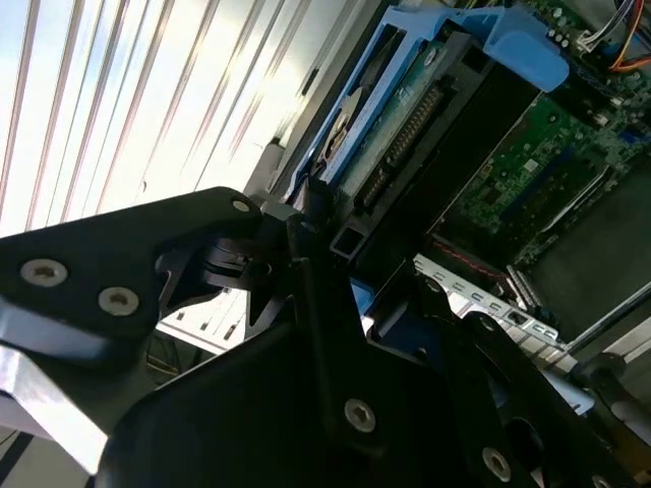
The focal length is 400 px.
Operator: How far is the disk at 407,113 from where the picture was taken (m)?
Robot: About 0.116 meters
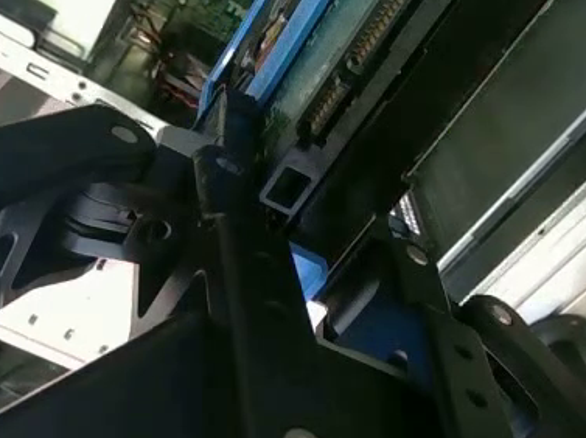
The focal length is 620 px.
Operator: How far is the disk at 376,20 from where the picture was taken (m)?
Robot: About 0.117 meters
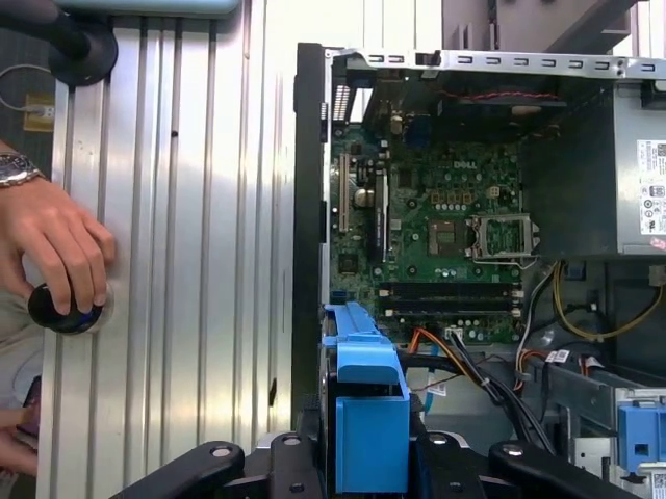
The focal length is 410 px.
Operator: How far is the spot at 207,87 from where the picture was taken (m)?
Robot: About 0.483 meters
